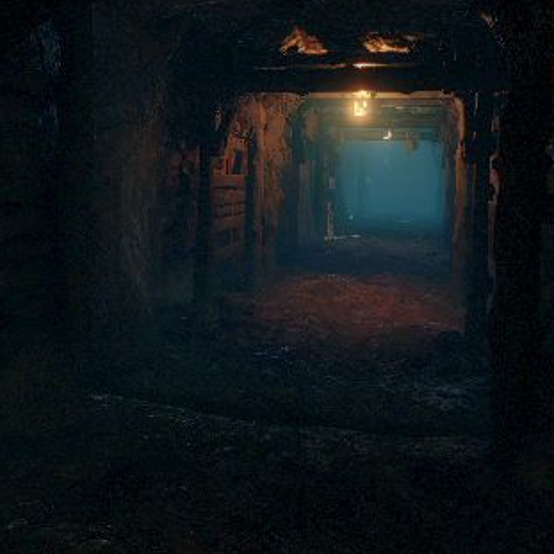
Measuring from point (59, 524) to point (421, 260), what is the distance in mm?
12938

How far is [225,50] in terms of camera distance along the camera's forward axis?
8.43 metres

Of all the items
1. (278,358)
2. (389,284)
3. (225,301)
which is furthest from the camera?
(389,284)

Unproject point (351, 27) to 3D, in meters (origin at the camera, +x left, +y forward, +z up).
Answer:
(-1.03, 7.43, 3.46)

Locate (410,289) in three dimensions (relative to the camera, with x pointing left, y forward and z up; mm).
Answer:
(-2916, 12623, -194)

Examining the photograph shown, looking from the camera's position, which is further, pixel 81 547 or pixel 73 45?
pixel 73 45

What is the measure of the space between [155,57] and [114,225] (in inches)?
90.5

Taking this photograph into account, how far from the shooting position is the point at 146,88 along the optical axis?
7.36m

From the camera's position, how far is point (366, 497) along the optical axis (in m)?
4.67

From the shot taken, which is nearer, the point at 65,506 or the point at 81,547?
the point at 81,547

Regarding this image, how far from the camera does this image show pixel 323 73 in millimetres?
7899

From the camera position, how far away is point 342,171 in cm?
2715

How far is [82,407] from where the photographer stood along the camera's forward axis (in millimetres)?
5886

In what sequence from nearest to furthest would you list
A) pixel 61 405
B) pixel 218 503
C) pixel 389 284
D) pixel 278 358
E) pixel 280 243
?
pixel 218 503 → pixel 61 405 → pixel 278 358 → pixel 389 284 → pixel 280 243

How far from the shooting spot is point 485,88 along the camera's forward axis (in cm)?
740

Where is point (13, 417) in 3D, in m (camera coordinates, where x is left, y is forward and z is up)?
(2.35, 5.36, -1.20)

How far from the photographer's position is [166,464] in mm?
5115

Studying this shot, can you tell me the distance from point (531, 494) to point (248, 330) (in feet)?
16.7

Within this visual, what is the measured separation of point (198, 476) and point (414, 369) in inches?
142

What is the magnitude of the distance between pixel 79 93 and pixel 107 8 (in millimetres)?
1885

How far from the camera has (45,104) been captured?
18.3ft

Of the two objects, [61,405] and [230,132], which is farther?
[230,132]

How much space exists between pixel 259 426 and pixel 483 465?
2.11 m
